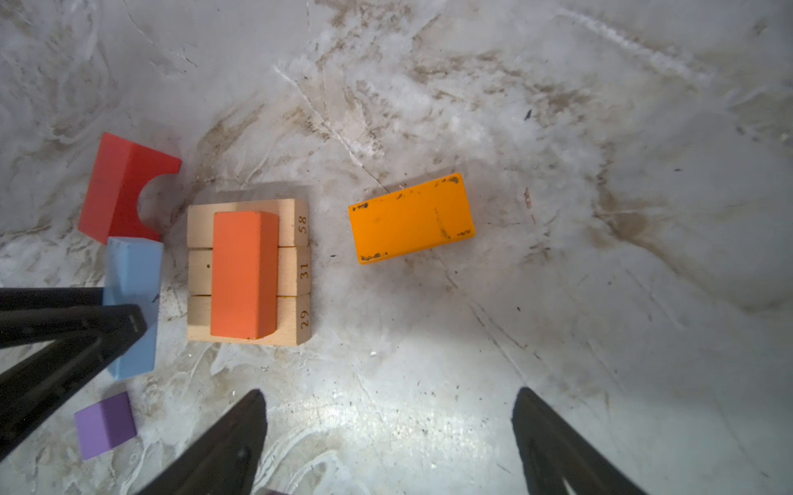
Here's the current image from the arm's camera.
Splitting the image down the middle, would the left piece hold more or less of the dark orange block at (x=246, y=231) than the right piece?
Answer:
more
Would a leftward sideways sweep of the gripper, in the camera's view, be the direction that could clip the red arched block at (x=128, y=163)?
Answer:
yes
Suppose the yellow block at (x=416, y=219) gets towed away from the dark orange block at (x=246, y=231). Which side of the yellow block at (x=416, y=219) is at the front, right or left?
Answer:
right
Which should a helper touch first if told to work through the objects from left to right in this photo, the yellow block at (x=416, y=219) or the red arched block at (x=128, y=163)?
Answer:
the red arched block
